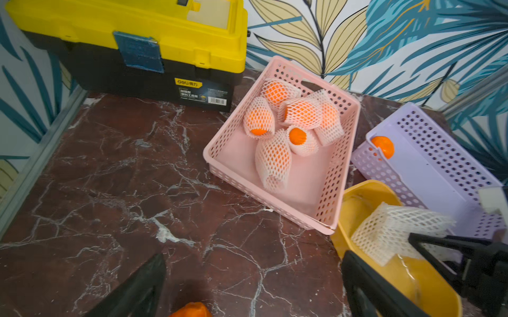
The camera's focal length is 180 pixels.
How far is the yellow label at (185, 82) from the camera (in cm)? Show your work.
Actual size ≈ 5.5 cm
Edges: (175, 81), (201, 85)
Size in the image = sqrt((201 - 175)^2 + (85 - 81)^2) = 26 px
Distance from the camera = focal length * actual size / size in the image = 180 * 5.5 / 26 = 38.1 cm
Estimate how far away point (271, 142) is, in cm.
37.1
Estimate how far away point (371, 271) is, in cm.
7.6
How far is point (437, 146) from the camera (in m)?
0.500
